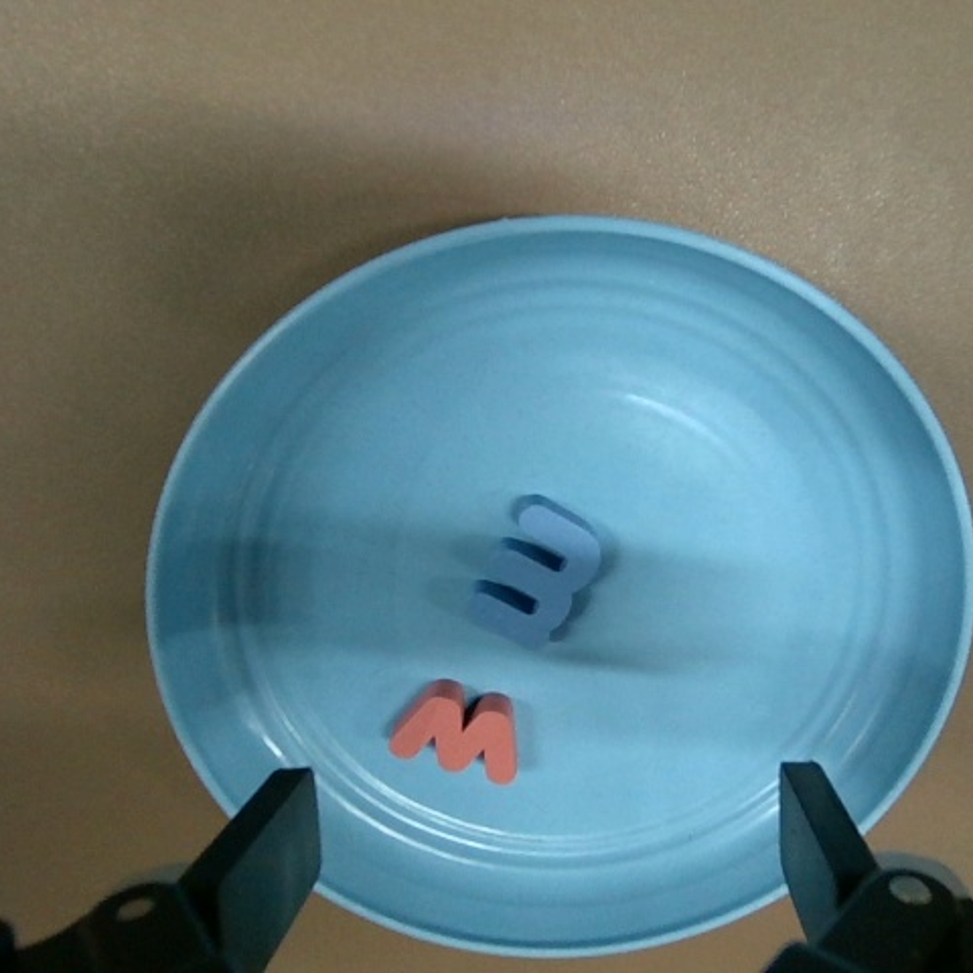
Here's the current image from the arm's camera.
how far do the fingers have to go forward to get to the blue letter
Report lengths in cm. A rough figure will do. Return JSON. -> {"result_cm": 4}
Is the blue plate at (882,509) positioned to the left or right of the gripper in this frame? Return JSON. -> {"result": "right"}
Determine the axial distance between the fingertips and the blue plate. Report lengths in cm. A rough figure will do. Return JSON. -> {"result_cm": 4}
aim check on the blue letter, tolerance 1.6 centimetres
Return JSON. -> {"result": false}
